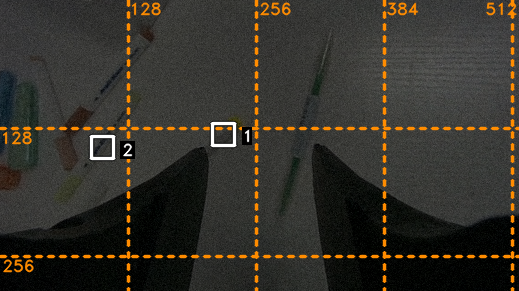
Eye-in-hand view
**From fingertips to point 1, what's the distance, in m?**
0.142

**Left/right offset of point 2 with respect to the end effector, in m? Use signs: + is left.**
0.145

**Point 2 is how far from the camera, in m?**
0.318

